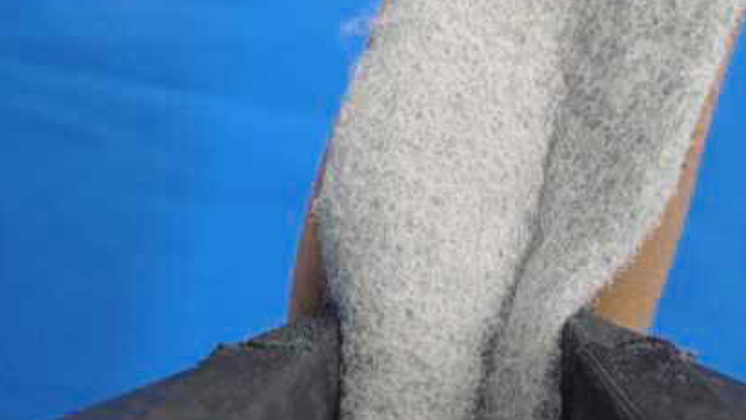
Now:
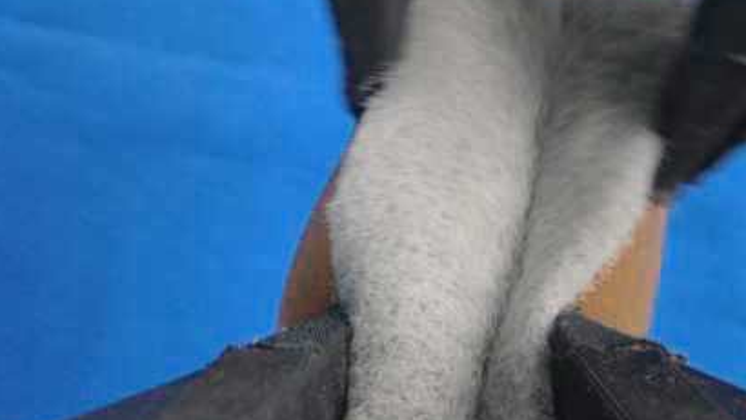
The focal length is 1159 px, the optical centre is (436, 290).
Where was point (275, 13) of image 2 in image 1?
hidden
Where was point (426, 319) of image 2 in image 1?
moved
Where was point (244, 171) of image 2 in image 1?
hidden
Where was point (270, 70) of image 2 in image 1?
hidden
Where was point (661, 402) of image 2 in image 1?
on the gripper
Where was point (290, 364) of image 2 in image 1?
on the gripper
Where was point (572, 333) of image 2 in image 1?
on the gripper
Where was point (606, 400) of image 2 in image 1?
on the gripper
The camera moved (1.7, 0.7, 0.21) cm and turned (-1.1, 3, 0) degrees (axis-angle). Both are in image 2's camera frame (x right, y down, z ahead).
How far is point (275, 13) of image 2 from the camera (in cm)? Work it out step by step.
Same point in image 1: hidden, so can't triangulate
Depth ≈ 32.5 cm
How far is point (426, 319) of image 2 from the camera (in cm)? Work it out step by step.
Same point in image 1: it moved, so can't triangulate
Depth ≈ 14.4 cm
